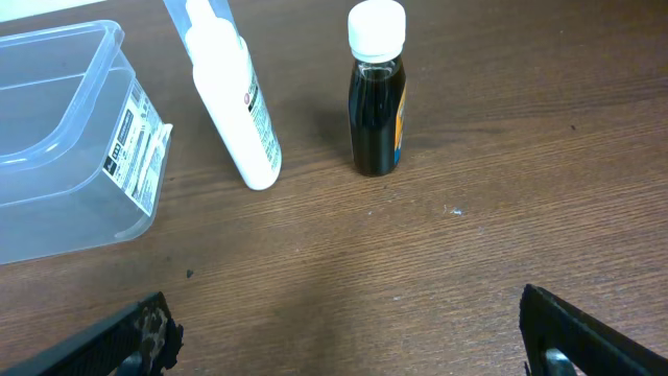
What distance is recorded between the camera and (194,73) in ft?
0.614

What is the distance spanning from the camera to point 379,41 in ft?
0.565

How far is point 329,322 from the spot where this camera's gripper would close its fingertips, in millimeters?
108

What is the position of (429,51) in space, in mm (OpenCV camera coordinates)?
(97, -133, 333)

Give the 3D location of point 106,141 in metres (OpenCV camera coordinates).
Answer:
(-0.135, -0.027, 0.202)

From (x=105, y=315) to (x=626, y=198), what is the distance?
1.121 feet

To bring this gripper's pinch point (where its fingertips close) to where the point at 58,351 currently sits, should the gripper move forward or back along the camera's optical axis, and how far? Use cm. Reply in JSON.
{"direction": "back", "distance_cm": 3.3}

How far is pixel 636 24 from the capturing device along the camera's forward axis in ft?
1.051

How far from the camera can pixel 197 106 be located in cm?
32.6

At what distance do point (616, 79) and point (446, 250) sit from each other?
22.3cm

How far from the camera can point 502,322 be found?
0.183 metres

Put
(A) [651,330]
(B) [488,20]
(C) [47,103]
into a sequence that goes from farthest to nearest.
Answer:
(B) [488,20]
(C) [47,103]
(A) [651,330]

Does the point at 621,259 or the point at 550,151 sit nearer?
the point at 621,259

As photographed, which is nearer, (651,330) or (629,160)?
(651,330)

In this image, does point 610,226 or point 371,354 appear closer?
point 371,354

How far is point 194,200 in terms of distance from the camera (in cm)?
25.9

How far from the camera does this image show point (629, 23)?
0.322 m

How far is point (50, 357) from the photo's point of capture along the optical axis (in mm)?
61

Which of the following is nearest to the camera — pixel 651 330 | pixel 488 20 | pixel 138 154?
pixel 651 330

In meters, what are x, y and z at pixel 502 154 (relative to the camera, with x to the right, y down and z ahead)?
(0.127, -0.024, 0.250)

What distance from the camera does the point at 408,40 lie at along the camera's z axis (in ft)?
1.147

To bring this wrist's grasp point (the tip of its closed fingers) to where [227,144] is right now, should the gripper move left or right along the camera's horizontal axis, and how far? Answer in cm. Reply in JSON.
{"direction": "left", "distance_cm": 6.8}

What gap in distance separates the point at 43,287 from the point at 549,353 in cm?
29.1

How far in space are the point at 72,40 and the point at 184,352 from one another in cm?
23.7

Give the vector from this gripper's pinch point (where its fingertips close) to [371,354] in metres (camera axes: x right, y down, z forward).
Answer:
(0.022, 0.055, 0.087)

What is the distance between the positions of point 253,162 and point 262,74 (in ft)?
0.492

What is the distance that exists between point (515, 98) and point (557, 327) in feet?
0.844
